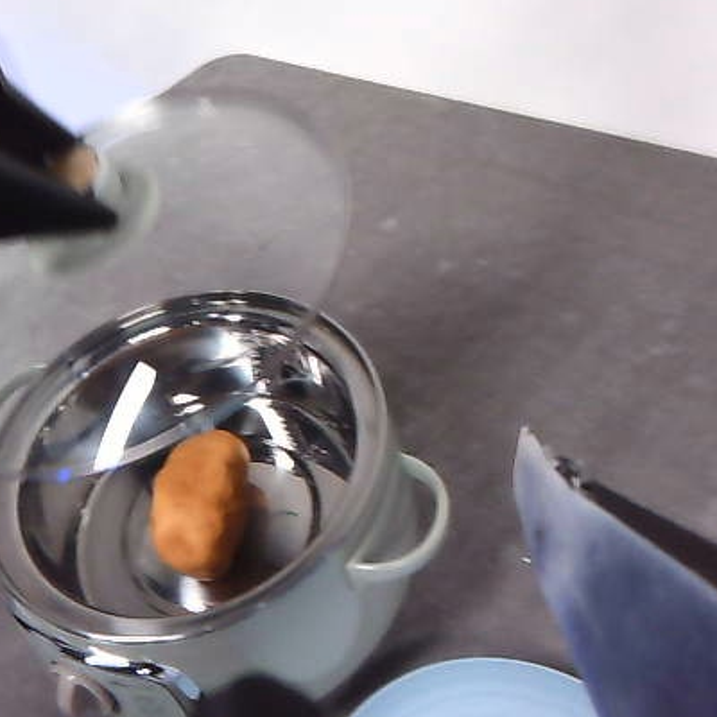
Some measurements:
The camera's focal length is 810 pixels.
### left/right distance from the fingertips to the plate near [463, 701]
120 mm to the right.

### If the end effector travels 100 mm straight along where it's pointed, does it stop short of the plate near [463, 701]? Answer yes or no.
Yes.

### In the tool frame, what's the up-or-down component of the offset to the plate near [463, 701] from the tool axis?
283 mm down.

